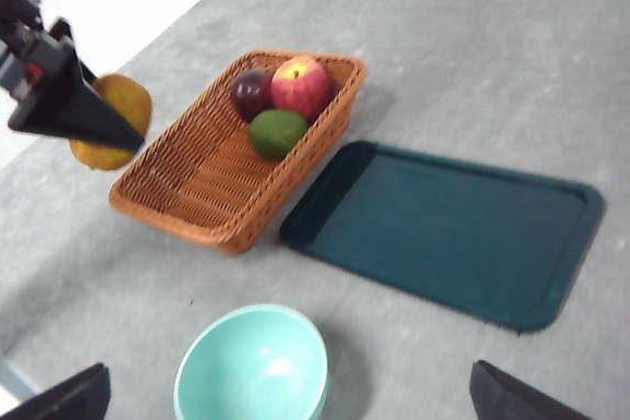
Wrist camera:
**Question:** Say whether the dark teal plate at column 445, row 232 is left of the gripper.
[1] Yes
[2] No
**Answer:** 2

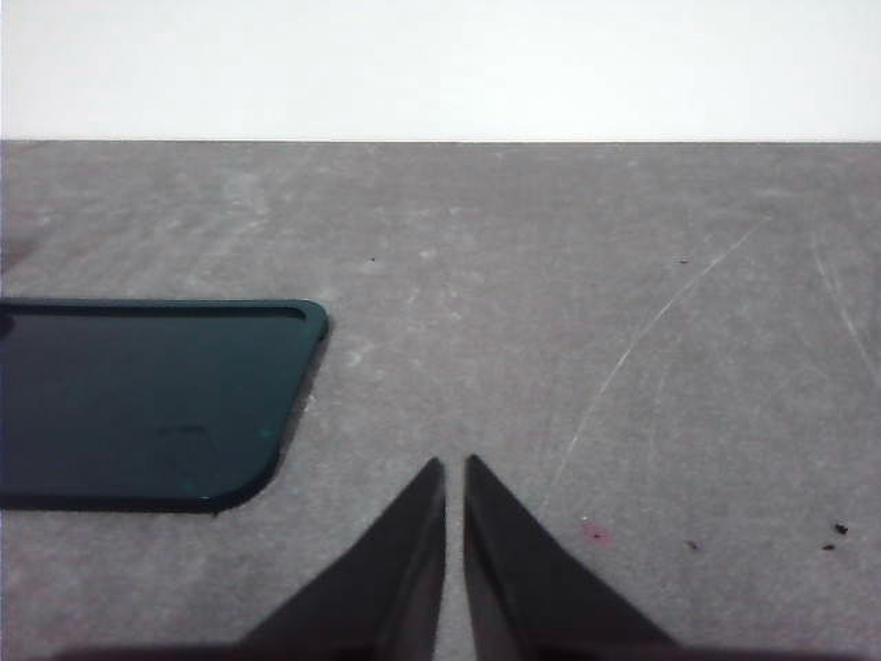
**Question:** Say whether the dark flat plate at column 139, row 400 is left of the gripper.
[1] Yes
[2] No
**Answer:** 1

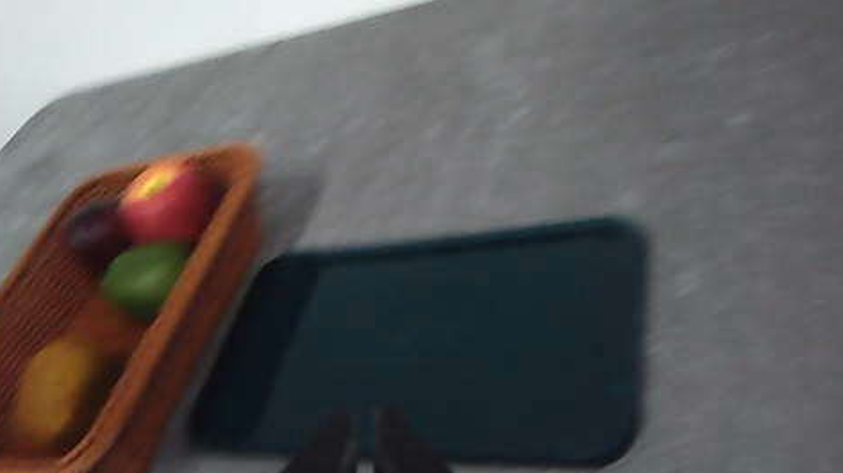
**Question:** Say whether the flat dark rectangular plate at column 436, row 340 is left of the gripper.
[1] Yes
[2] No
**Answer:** 2

